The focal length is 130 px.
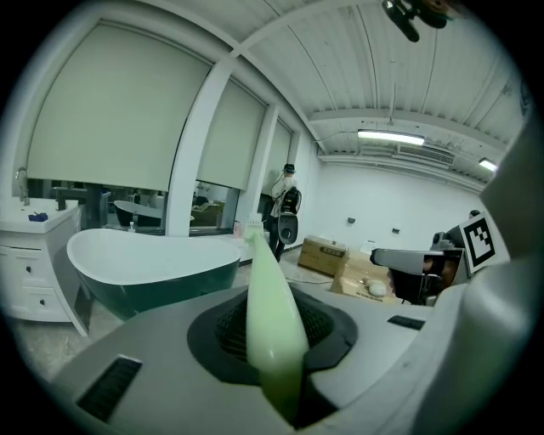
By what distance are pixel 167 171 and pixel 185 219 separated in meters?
0.50

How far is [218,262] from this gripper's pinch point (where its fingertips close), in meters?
1.41

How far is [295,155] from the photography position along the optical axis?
7.561ft

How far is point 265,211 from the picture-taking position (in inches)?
103.08

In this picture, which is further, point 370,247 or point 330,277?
point 370,247

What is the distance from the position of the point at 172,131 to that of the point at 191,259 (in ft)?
4.16

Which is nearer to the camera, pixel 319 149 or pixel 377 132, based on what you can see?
pixel 377 132

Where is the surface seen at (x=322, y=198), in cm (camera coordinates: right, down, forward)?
(142.4, -59.3, 339.7)

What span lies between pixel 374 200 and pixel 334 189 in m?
1.08

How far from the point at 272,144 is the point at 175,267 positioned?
85.62 inches

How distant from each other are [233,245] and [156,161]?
1104 millimetres

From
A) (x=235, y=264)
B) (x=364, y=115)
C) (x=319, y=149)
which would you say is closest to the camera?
(x=235, y=264)

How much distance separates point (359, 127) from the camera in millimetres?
1927

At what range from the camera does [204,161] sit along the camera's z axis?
125.6 centimetres

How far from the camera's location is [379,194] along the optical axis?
105.26 inches

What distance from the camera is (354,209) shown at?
2.99 metres

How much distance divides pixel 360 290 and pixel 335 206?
8.702 feet

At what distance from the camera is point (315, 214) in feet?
11.46

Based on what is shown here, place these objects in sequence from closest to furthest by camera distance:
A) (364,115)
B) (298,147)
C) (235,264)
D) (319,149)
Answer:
(235,264), (364,115), (298,147), (319,149)

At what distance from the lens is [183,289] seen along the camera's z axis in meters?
0.58

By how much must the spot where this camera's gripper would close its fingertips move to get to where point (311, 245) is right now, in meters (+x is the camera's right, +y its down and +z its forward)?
(0.694, 0.405, 2.050)

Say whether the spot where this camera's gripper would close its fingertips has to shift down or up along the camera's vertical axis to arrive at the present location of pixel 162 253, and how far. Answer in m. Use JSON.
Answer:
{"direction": "down", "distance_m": 0.248}

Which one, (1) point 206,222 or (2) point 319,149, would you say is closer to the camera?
(1) point 206,222

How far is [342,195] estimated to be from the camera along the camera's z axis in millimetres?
3148

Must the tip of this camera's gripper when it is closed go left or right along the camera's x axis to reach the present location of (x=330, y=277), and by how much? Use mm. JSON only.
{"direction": "right", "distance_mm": 1024}

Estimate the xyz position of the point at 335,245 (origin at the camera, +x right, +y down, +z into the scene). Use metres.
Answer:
(1.141, 0.453, 2.129)

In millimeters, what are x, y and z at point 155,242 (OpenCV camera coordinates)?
(-983, 195, 874)
